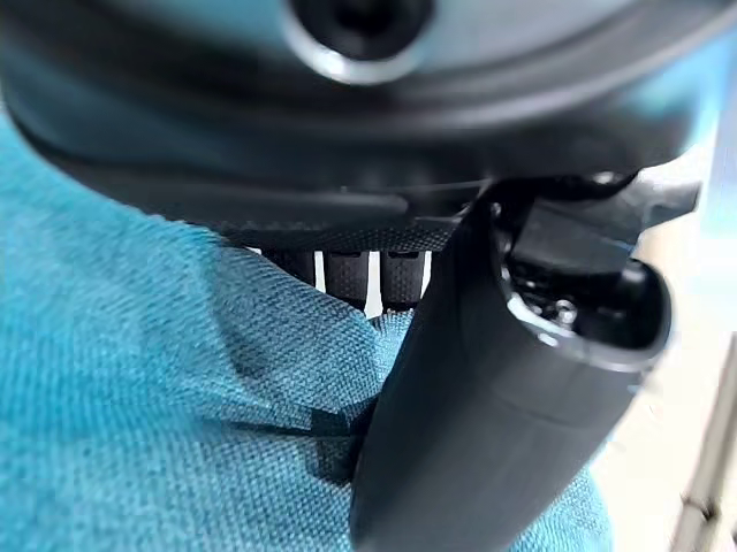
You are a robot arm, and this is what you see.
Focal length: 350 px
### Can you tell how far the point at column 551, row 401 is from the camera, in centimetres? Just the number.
7.1

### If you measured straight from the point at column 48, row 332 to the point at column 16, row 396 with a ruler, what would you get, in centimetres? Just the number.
1.9

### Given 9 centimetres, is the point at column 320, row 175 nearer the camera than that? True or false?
True.

